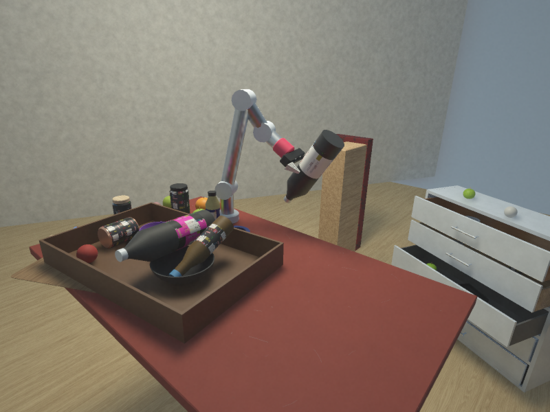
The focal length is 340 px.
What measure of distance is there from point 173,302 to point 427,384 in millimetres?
591

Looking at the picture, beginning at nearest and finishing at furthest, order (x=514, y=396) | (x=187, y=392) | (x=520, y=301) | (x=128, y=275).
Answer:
(x=187, y=392) < (x=128, y=275) < (x=520, y=301) < (x=514, y=396)

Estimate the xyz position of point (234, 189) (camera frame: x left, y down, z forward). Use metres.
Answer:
(0.153, -0.064, 1.307)

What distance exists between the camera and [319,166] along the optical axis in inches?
45.48

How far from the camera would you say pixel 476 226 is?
1729 mm

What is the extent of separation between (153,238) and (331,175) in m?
1.292

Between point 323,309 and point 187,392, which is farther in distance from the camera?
point 323,309

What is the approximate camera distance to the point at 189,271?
99.1 centimetres

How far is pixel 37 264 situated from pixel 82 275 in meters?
0.225

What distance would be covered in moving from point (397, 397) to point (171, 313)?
1.540 ft

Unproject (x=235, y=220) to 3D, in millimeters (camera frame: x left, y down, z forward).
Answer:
(153, 57, 1334)

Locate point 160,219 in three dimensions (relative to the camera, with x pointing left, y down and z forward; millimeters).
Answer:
(438, 51, 1314)

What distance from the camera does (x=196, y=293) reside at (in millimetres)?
899

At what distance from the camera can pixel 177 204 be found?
1.289 metres

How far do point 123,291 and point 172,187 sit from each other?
0.538 meters

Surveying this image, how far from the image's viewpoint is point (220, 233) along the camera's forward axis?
993 millimetres

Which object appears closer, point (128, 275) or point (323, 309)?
point (323, 309)

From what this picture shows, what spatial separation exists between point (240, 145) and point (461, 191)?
5.135 ft

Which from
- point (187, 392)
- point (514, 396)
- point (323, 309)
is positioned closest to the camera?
point (187, 392)

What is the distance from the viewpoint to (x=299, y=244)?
1.185 metres

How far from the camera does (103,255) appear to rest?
3.544ft

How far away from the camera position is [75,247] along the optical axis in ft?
3.615

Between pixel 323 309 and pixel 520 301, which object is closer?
pixel 323 309
